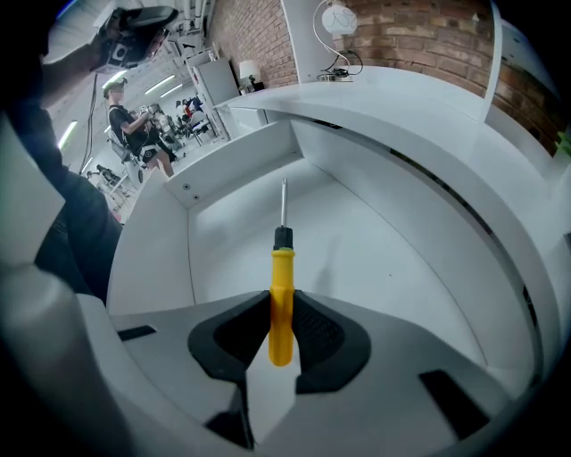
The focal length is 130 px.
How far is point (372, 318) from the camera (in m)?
0.061
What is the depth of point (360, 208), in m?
0.180
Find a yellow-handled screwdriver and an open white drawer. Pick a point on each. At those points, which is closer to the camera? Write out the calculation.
Yellow-handled screwdriver: at (280, 298), depth ≈ 10.0 cm
Open white drawer: at (224, 223), depth ≈ 21.9 cm
Depths: 10.0 < 21.9
Answer: yellow-handled screwdriver
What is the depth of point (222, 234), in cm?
20.7
